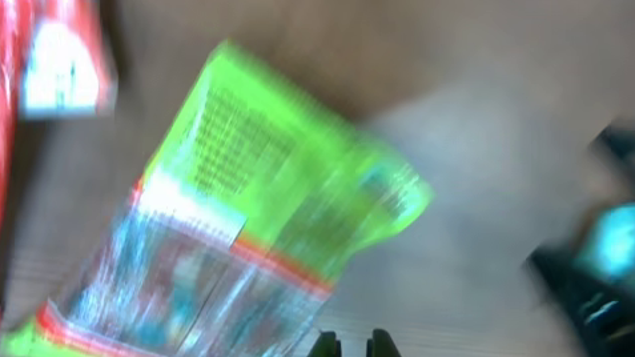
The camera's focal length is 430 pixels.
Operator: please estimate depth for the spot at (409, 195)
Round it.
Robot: Somewhere near 26 cm.
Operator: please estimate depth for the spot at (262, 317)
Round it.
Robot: Somewhere near 24 cm.
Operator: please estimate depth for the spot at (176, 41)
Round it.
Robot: Somewhere near 20 cm.
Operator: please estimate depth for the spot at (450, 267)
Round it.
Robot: Somewhere near 33 cm.
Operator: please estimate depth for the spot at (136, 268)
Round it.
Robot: Somewhere near 21 cm.
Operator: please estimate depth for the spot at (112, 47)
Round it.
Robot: Somewhere near 19 cm.
